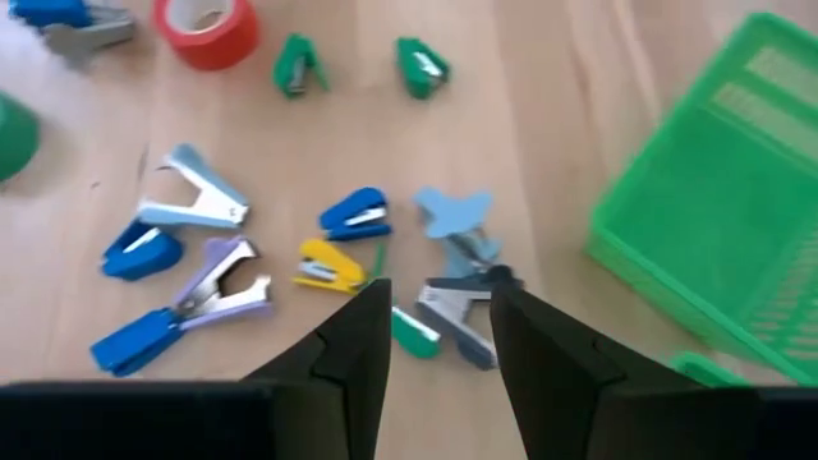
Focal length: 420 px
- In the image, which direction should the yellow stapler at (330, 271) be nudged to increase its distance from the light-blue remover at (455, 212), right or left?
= left
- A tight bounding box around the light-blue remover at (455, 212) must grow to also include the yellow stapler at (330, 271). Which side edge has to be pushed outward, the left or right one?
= left
